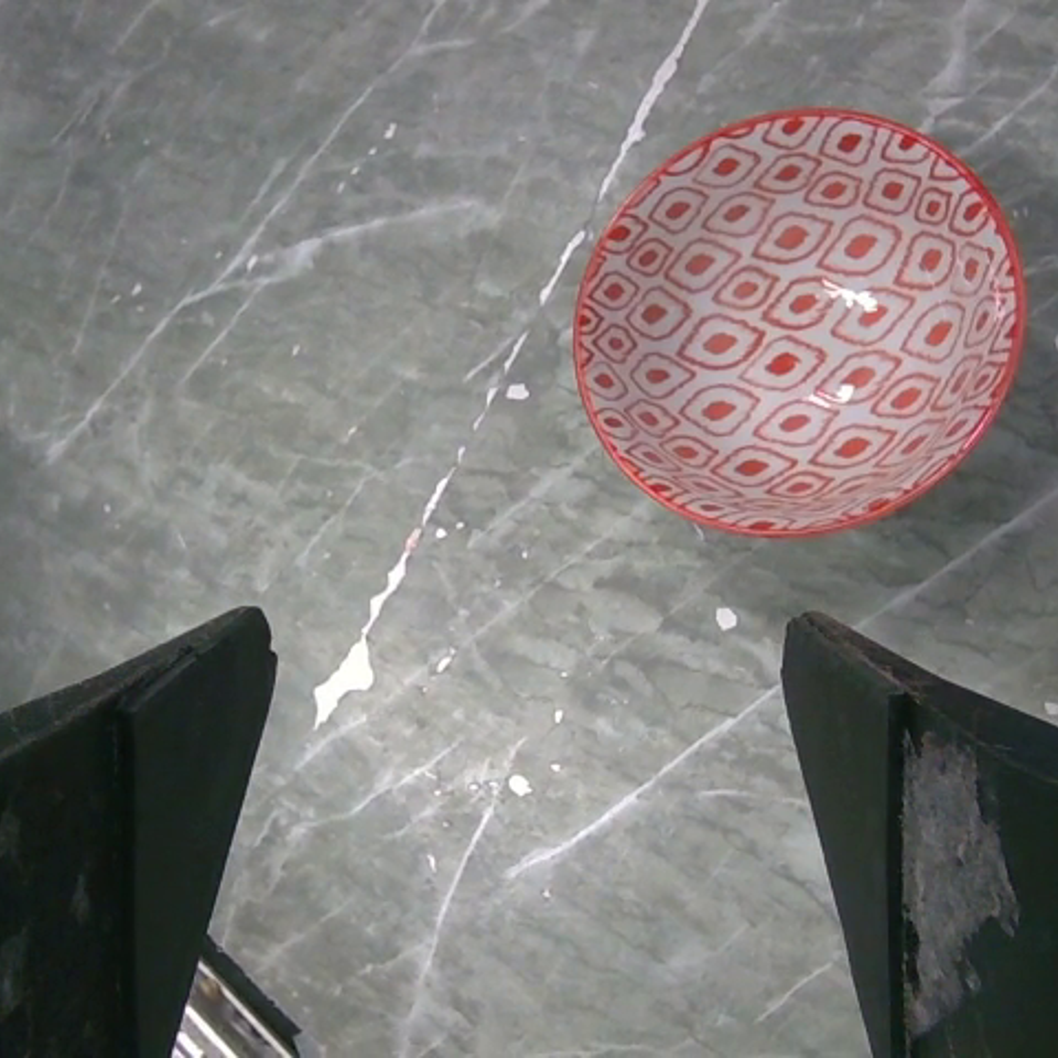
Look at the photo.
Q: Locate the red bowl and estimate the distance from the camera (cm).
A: x=803, y=320, 27.5 centimeters
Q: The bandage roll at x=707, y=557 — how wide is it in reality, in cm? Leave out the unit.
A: not in view
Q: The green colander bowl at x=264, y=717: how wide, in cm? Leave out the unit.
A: no green colander bowl in view
